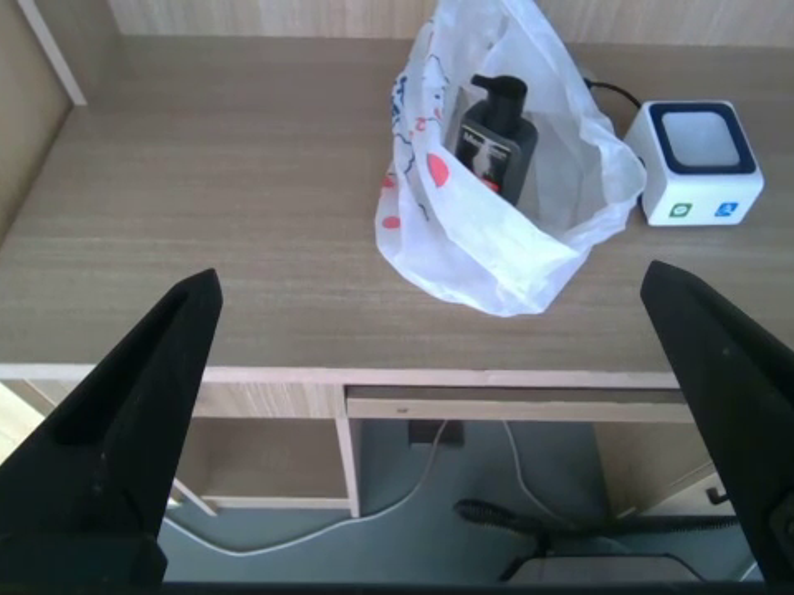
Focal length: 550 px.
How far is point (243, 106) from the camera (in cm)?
60.2
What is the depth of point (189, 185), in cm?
53.3
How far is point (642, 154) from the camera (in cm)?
51.4
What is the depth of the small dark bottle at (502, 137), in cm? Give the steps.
Physical span ≈ 6.2 cm
Edges: (461, 127), (535, 146)
Span in pixels = √((535 − 461)² + (146 − 127)²) = 76 px
Distance = focal length × physical span / span in pixels = 550 × 6.2 / 76 = 44.9 cm
